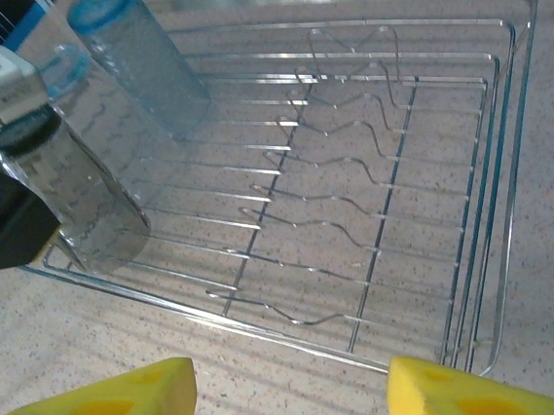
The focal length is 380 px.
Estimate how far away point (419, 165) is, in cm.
36.3
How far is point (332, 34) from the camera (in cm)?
47.9
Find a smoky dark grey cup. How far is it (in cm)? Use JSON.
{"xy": [70, 192], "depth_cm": 30.2}
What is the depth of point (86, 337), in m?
0.380
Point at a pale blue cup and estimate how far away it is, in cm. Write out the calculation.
Pixel: (142, 65)
Edge pixels: (116, 79), (169, 38)
Size in the image = √((169 − 116)² + (79 − 38)²) = 67 px
True size ≈ 6.7 cm
Distance = focal length × true size / size in the image = 380 × 6.7 / 67 = 38.0 cm
